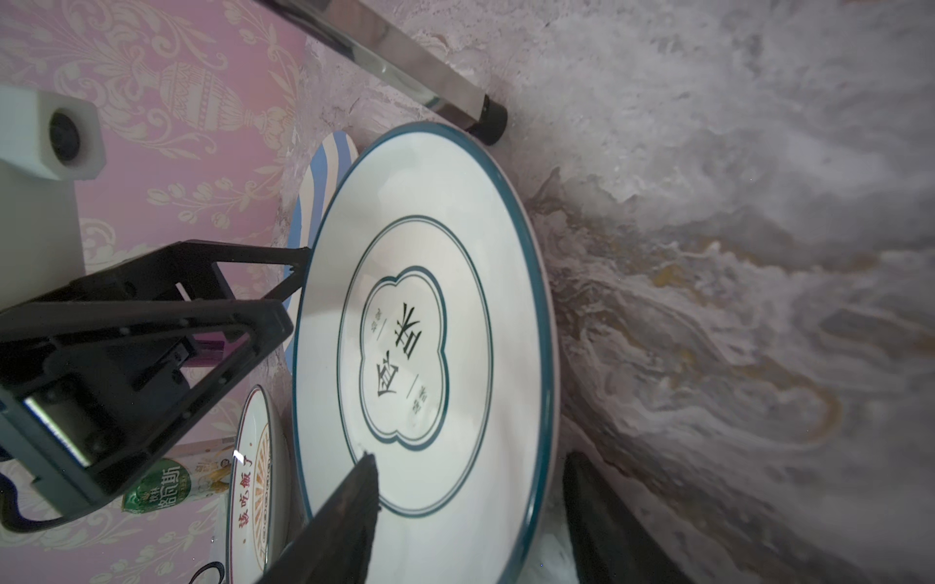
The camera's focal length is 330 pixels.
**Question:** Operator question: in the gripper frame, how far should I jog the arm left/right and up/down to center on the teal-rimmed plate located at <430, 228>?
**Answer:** 16 millimetres to the left, then 42 millimetres up.

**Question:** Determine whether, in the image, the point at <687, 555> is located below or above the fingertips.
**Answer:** Below.

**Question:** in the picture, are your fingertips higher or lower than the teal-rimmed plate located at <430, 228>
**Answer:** Lower.

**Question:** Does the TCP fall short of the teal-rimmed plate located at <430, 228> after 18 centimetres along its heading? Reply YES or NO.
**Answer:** NO.

